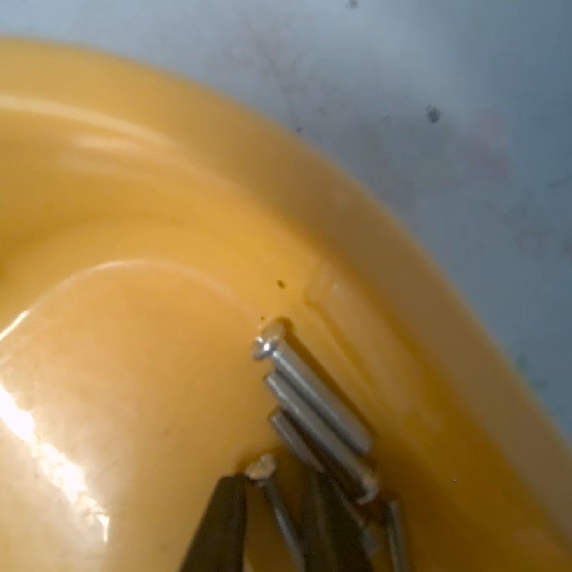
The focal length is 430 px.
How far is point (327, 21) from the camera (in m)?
0.101
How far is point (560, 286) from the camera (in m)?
0.107
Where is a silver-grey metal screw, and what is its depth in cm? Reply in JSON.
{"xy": [272, 346], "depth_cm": 9.5}
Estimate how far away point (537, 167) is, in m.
0.106
